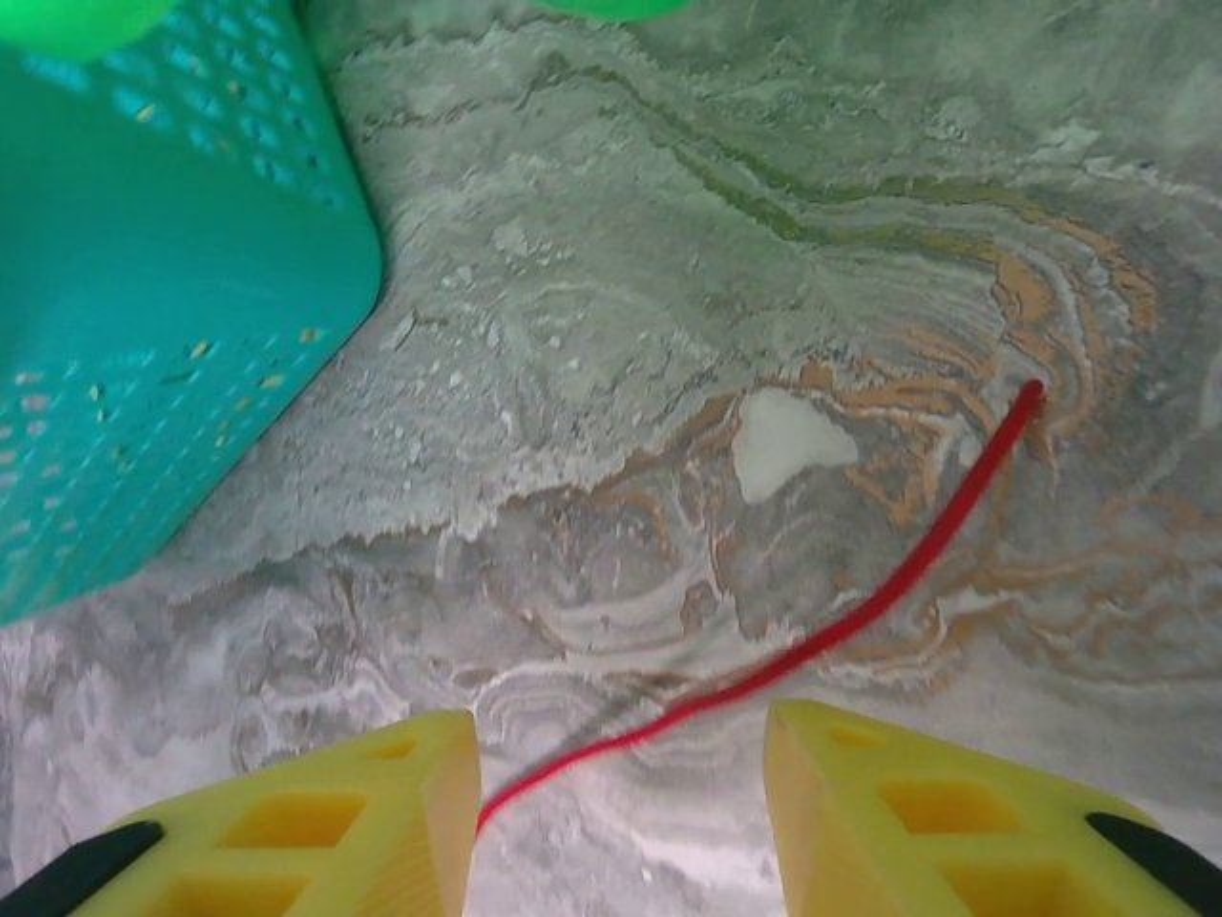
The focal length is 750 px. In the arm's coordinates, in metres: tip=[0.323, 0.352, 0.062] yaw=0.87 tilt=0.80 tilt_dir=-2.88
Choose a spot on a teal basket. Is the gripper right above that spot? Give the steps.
Teal basket: at (193, 253)
Where the gripper would land: (783, 662)
Gap right in the image ≈ -0.078 m
Gap up in the image ≈ 0.071 m
Image right, in the arm's axes = (cos(yaw), sin(yaw)) = (cos(0.87), sin(0.87)) = (0.645, 0.764)
Image up, in the arm's axes = (-sin(yaw), cos(yaw)) = (-0.764, 0.645)
Move = gap right × image right + gap up × image up = -0.078 × (0.645, 0.764) + 0.071 × (-0.764, 0.645) = (-0.105, -0.014) m
Target = tip + move = (0.323, 0.352) + (-0.105, -0.014) = (0.218, 0.338) m
Distance to move = √((-0.105)² + (-0.014)²) = 0.106 m
Lined up (within 0.02 m)? 0.106 ≥ 0.02, so no
